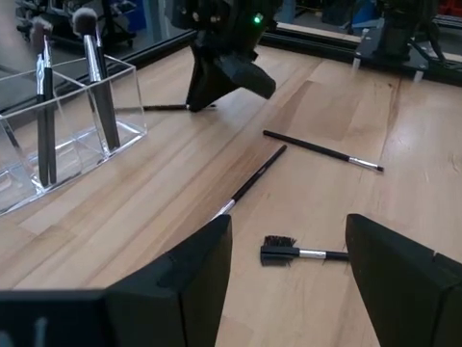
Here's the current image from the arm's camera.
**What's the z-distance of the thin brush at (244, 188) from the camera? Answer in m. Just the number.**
0.296

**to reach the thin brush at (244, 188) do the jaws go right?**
No.

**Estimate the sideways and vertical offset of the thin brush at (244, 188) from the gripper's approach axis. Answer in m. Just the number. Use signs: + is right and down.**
(-0.028, 0.056)

